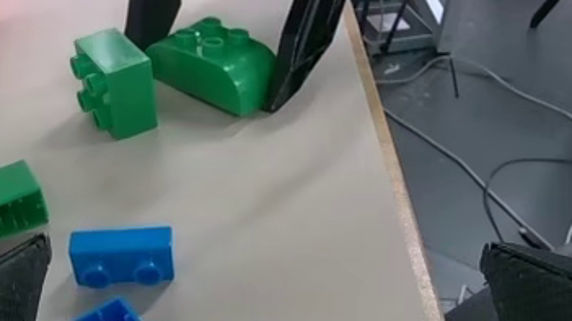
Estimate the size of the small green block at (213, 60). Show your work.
Actual span ≈ 5.0 cm
Opposite edges: (167, 39), (267, 85)
Span in the image = √((267 − 167)² + (85 − 39)²) = 110 px
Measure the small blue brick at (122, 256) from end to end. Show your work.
Actual span ≈ 3.2 cm
Opposite edges: (71, 260), (172, 254)
Span in the image = √((172 − 71)² + (260 − 254)²) = 101 px
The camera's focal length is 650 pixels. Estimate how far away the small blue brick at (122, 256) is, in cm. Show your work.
Distance = focal length × actual span / span in the image = 650 × 3.2 / 101 = 20.6 cm
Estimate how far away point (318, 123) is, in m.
0.272
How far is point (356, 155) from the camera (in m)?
0.256
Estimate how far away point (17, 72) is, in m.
0.310
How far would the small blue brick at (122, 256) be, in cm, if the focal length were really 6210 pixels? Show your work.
Distance = focal length × actual span / span in the image = 6210 × 3.2 / 101 = 196.8 cm
